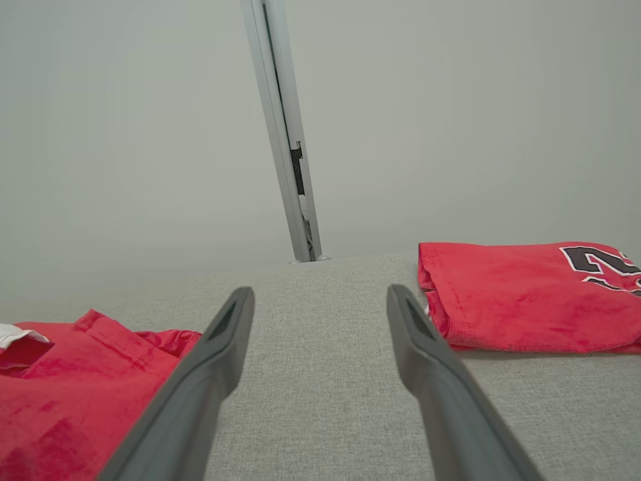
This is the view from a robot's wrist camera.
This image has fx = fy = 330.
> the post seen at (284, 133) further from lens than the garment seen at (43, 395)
yes
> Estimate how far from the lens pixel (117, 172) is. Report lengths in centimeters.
71.2 centimeters
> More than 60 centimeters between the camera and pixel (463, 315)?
no
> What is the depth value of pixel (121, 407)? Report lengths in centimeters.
18.4 centimeters
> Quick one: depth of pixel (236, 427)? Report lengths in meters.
0.220 meters
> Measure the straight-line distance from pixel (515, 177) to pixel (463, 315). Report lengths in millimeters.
558 millimeters
